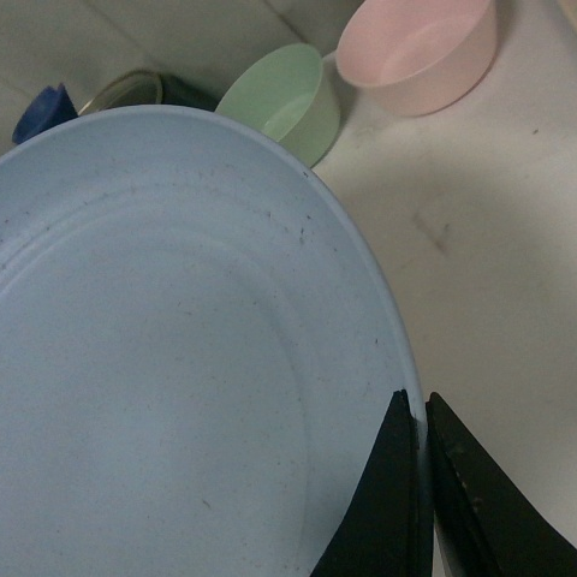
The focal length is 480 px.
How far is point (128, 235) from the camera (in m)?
0.17
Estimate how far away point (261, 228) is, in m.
0.14
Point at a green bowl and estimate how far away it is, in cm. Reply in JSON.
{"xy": [279, 103], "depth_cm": 42.0}
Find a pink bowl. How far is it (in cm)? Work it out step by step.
Location: (417, 48)
Edges: (335, 58), (494, 58)
Span in the image = 494 − 335 = 159 px
Actual span ≈ 11.4 cm
Depth = focal length × actual span ÷ span in the image = 480 × 11.4 ÷ 159 = 34.4 cm
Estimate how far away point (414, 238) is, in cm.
30.3
